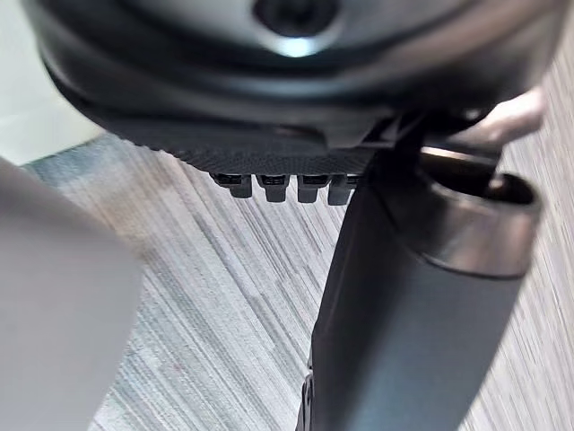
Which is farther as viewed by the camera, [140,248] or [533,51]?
[140,248]

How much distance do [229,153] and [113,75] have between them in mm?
25

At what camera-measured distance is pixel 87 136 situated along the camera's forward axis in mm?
475

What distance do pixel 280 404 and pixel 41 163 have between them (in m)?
0.700

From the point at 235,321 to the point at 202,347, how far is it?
8.5 centimetres

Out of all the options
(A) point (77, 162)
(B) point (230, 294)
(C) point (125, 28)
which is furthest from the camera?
(B) point (230, 294)

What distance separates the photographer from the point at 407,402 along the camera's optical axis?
0.052 m

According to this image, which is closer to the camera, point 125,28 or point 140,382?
point 125,28

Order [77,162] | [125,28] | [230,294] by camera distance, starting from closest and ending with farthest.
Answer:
1. [125,28]
2. [77,162]
3. [230,294]

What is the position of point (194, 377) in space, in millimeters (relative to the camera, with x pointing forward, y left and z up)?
(563, 219, -312)

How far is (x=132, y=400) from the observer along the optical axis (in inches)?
19.99

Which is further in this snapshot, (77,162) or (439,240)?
(77,162)

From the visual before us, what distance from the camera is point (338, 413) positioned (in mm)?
60

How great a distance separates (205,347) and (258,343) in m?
0.122

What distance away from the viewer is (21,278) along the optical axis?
0.172m

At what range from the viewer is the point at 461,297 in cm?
4.3

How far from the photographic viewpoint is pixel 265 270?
64.8 centimetres

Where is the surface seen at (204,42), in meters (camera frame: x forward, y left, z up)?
(0.039, 0.014, 0.027)

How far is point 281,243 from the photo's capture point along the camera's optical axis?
67.2 centimetres

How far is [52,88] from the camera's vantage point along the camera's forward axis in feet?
1.031

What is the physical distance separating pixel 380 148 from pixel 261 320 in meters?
0.641

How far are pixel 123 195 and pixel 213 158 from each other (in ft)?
1.754

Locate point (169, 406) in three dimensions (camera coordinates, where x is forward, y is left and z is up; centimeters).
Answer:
(53.9, 26.0, -35.7)
